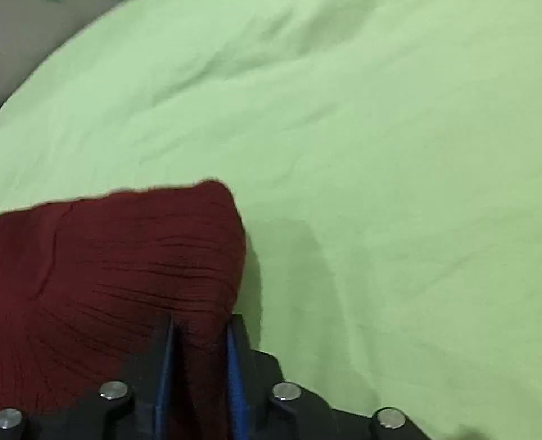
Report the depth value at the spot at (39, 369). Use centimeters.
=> roughly 11.8 cm
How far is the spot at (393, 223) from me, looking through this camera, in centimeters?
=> roughly 14.6 cm
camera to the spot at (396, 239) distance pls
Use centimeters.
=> roughly 14.2 cm
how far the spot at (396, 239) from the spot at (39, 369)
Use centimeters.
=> roughly 16.6 cm
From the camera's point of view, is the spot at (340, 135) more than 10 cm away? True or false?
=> true
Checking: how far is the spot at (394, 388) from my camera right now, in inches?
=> roughly 4.4 in
